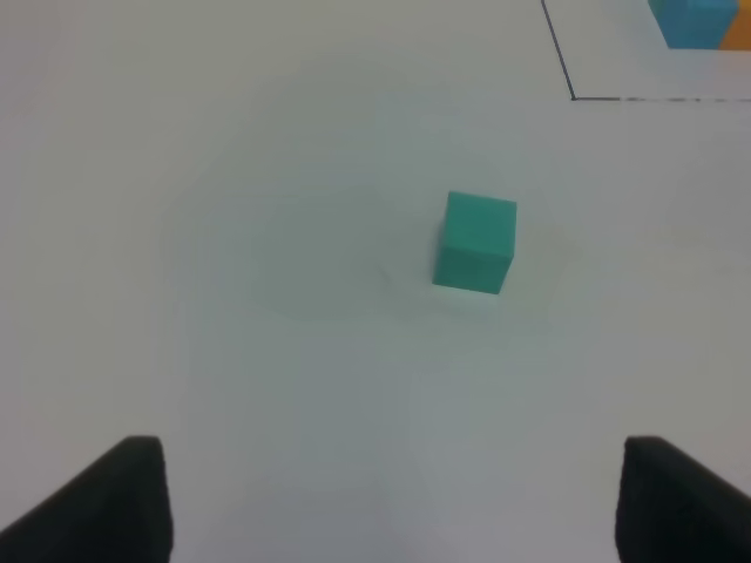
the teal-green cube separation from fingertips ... 0.27 meters.
